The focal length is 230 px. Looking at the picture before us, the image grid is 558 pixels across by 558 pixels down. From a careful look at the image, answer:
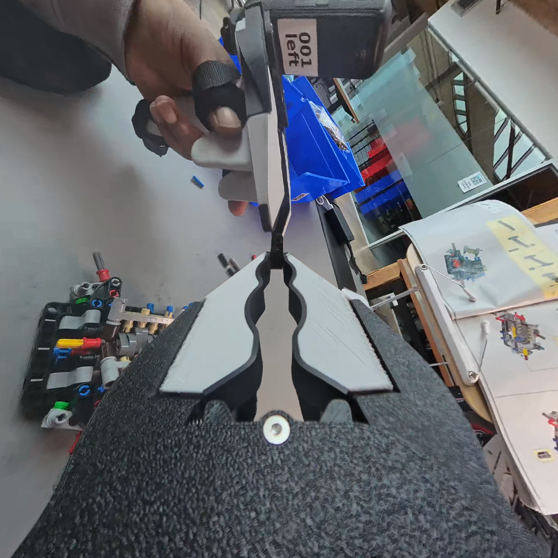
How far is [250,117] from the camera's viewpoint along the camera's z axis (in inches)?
5.30

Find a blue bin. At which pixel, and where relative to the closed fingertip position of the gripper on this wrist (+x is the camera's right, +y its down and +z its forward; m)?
(317, 157), offset (0.090, -0.273, 0.400)

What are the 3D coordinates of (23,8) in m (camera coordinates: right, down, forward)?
(-0.200, -0.211, 0.183)

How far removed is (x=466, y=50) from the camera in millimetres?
3867

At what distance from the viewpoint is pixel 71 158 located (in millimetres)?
188

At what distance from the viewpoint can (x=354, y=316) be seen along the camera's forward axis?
0.088 m

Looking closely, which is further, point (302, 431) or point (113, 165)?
point (113, 165)

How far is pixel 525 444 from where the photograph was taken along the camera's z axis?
325 millimetres

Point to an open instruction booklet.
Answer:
[495, 302]

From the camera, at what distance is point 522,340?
14.32 inches

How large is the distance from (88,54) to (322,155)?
1.437 feet

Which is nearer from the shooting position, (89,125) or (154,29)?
(154,29)

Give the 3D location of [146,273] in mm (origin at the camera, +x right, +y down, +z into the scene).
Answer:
(-113, -5, 199)

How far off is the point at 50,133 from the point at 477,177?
4696mm

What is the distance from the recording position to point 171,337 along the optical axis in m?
0.079

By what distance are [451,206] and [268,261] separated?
170.38 inches

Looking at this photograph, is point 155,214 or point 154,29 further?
point 155,214

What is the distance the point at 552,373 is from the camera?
340 mm

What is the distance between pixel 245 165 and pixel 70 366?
0.157 meters
